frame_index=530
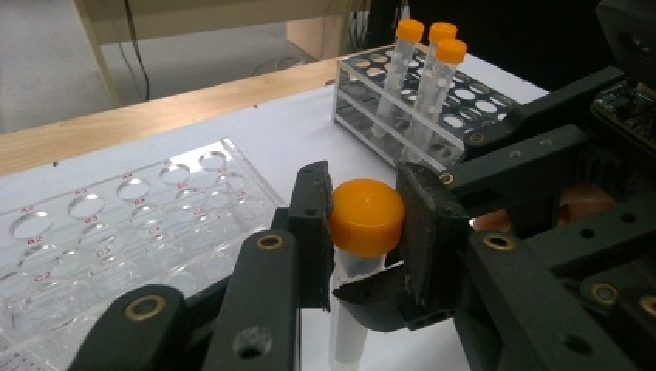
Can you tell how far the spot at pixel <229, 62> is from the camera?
196.1 cm
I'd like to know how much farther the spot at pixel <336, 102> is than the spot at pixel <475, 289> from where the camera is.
29.6 cm
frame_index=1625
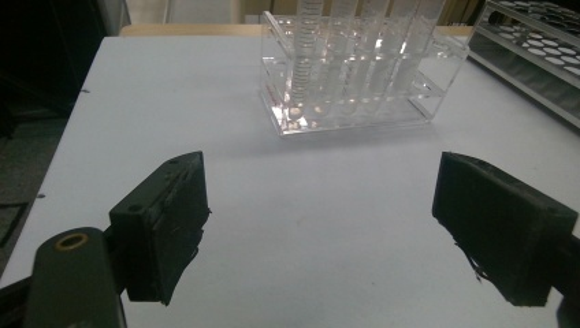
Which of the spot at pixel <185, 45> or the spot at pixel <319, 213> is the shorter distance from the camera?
The spot at pixel <319, 213>
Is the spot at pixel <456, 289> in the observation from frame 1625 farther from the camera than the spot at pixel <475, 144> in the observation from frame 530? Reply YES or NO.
YES
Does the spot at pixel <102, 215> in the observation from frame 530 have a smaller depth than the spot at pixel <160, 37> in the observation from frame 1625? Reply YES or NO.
YES
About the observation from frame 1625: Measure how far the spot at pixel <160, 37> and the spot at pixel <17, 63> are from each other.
109.2 cm
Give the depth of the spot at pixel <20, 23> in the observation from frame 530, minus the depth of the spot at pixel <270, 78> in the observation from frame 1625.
189.5 cm
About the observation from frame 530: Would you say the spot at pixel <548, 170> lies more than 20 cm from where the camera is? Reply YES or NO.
NO
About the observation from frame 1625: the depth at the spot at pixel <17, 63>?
105.6 cm
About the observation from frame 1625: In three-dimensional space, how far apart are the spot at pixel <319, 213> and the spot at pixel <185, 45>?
27.6 cm
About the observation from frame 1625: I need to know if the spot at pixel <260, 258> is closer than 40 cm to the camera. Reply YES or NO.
YES
